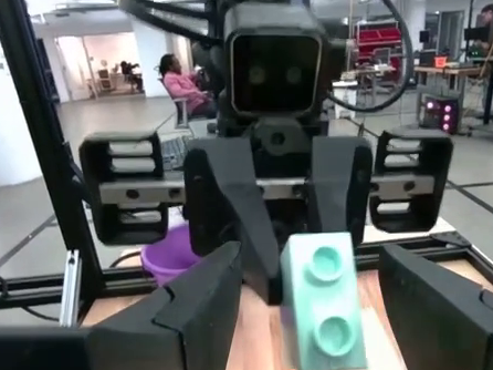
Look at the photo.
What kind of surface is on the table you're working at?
A light wood-look tabletop
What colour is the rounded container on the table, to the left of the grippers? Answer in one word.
Purple
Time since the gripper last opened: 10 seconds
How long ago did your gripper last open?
My gripper last opened 10 seconds ago.
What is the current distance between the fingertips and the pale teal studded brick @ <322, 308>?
Approx. 0.027 meters.
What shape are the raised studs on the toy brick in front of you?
Round, like short cylinders
